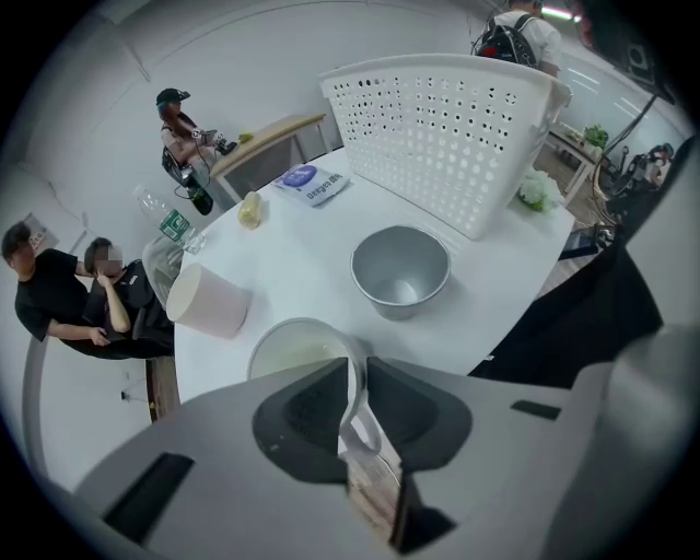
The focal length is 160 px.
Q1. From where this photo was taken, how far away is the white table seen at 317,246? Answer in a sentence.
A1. As far as I can tell, the white table seen at 317,246 is 25.9 cm from the camera.

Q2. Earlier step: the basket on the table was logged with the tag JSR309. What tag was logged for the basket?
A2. The basket was logged with the tag JSR309.

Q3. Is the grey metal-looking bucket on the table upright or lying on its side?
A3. The grey bucket is standing upright.

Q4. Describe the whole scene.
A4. A gripper reaches over a round white table that holds several containers, a large white basket with holes, a packet and a plastic bottle. Around the table is a white-walled room with several people, some of them wearing backpacks. Other tables stand further back in the room.

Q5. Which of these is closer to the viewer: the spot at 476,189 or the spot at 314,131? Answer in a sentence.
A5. Between the spot at 476,189 and the spot at 314,131, the one closer to the camera is the spot at 476,189.

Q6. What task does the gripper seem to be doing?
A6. Gripping a cup by its handle

